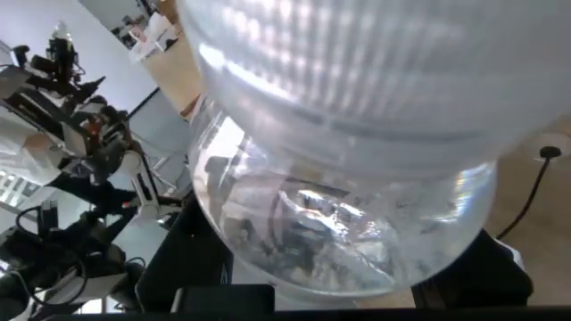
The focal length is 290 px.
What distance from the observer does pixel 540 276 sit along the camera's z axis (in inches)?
15.24

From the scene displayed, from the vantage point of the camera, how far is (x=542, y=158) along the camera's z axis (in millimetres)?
480

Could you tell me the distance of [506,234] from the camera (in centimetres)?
44.0

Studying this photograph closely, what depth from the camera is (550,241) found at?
0.407 m

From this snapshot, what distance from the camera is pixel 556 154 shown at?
47.3 centimetres

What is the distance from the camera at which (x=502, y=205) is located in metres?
0.468

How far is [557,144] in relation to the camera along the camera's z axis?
18.90 inches

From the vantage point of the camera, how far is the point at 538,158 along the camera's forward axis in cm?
48.2
